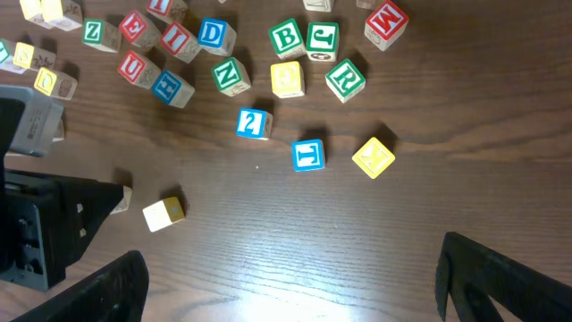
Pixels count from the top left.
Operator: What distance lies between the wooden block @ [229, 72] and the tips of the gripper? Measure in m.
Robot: Approx. 0.262 m.
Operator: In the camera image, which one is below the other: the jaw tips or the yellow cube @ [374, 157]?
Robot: The jaw tips.
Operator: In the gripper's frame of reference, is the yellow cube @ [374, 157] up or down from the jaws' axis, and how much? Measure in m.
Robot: 0.045 m down.
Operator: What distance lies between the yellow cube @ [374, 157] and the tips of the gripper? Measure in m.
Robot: Approx. 0.211 m.
